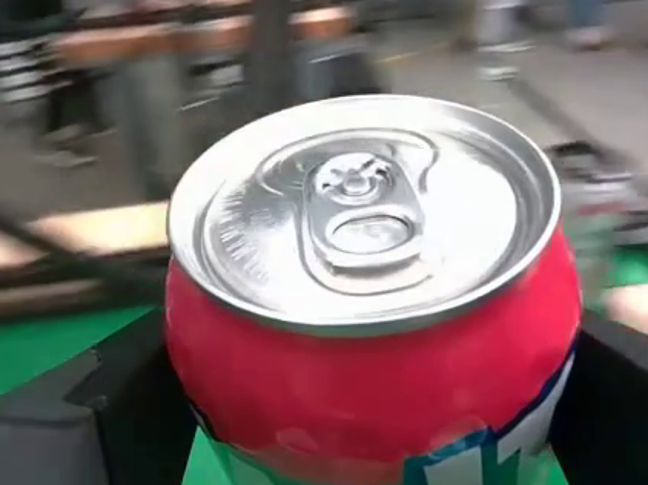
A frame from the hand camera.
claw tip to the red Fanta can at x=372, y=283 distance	4.9 cm
